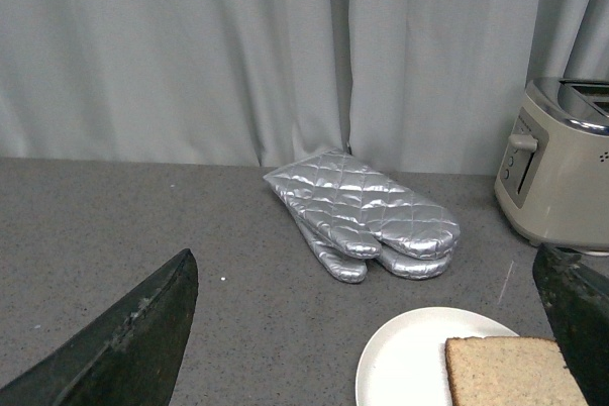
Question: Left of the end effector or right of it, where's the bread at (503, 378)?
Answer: right

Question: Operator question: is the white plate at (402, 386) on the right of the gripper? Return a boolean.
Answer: true

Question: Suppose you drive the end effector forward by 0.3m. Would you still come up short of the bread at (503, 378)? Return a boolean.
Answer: false

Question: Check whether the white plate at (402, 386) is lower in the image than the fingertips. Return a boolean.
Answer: true

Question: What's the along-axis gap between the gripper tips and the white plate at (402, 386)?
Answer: approx. 6in

